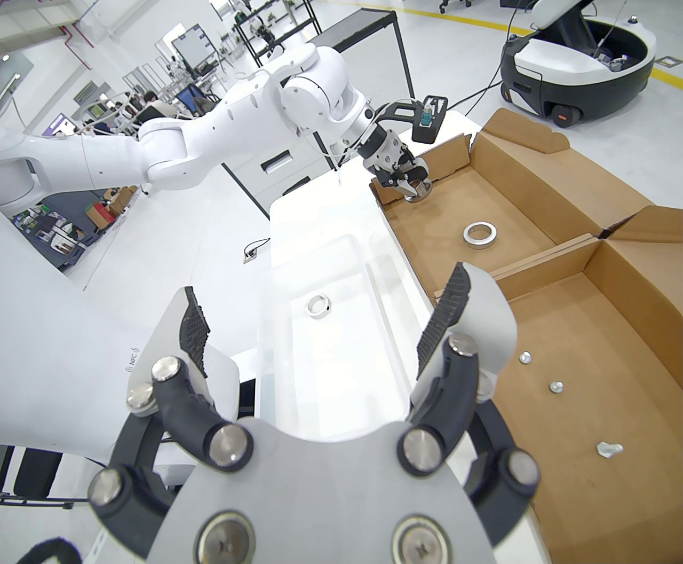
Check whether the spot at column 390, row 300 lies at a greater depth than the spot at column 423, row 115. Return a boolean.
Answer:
True
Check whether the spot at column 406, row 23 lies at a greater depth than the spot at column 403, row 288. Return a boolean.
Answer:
True
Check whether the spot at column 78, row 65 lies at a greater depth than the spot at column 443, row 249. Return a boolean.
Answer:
True
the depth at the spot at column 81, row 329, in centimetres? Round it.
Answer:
34
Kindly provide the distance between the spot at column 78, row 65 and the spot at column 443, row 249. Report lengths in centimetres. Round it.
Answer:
726
